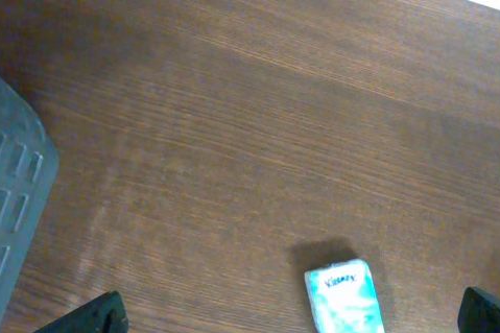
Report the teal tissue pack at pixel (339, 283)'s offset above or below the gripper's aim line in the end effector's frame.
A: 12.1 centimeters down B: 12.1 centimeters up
A
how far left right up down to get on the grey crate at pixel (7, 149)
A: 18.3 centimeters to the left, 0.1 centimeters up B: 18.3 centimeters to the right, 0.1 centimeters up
A
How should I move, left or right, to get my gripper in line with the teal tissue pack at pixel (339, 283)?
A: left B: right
B
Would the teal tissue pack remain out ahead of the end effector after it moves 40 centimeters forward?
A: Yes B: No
B
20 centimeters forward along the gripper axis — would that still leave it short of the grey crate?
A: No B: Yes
A
